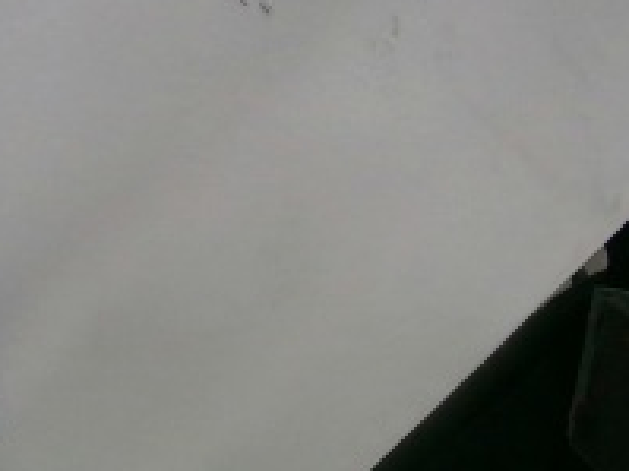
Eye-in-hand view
lens-to-pixel (x=77, y=210) distance (mm): 227
distance camera to pixel (x=159, y=431) (mm): 249
pixel (x=380, y=371) depth value (mm): 268
pixel (x=365, y=440) depth (mm): 271
pixel (x=561, y=197) camera range (mm): 275
sensor-to-pixel (x=557, y=112) distance (mm): 269
pixel (x=535, y=254) range from camera (mm): 276
3D distance between pixel (x=557, y=112) and pixel (x=535, y=254) (mm): 53
